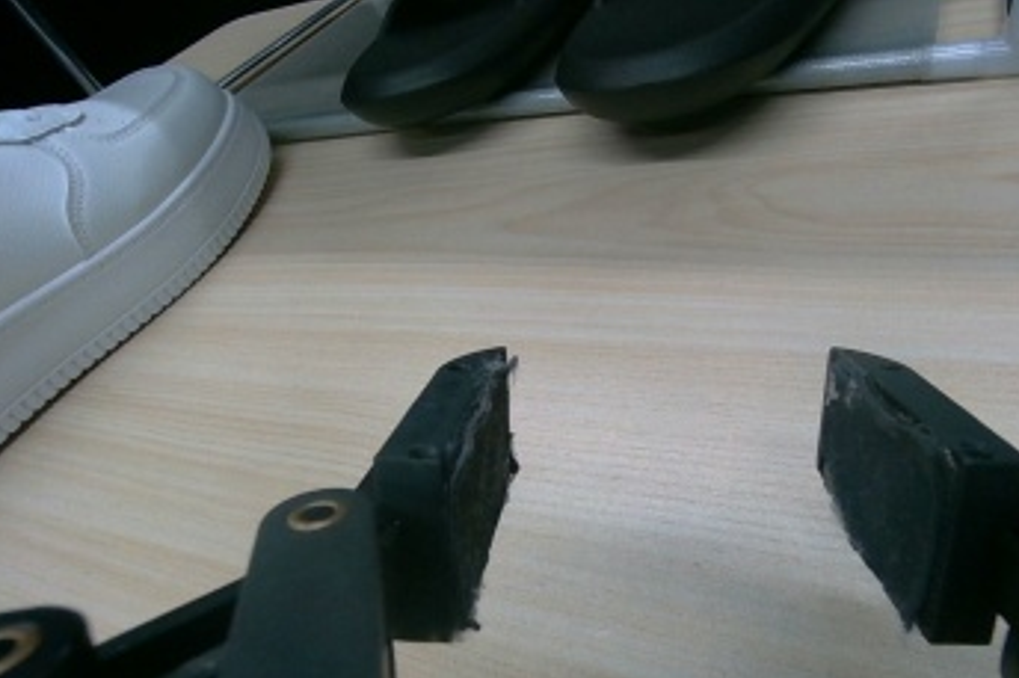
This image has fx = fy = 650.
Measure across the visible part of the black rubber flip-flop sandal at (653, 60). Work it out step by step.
True size ≈ 7.9 cm
Edges: (558, 60), (786, 60)
Size in pixels = 786 - 558 = 228 px
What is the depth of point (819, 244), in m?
0.18
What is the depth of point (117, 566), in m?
0.17
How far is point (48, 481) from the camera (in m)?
0.20
